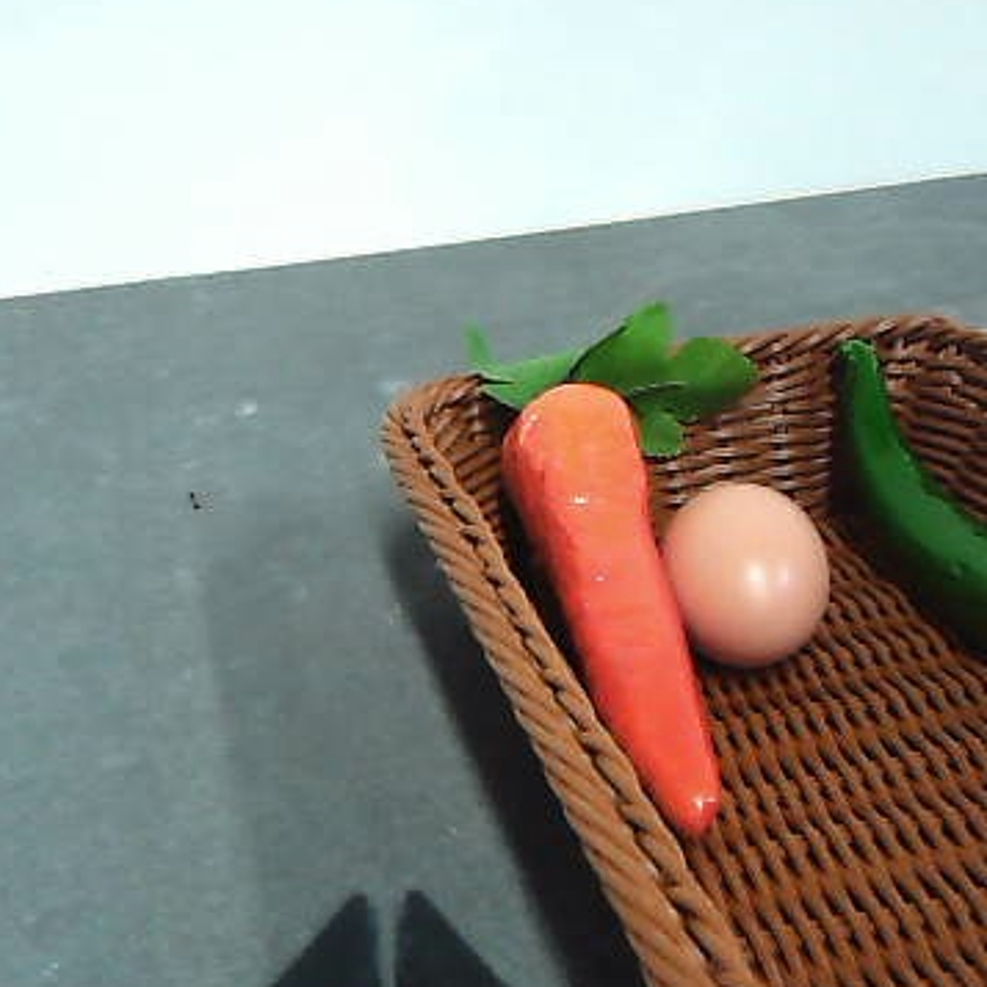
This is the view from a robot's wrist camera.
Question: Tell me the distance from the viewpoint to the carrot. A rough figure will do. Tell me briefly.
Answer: About 13 inches.

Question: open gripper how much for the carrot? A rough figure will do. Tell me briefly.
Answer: Just about 1 inch.

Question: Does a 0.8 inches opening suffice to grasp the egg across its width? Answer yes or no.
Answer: No.

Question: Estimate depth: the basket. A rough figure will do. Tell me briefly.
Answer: Depth: 10 inches.

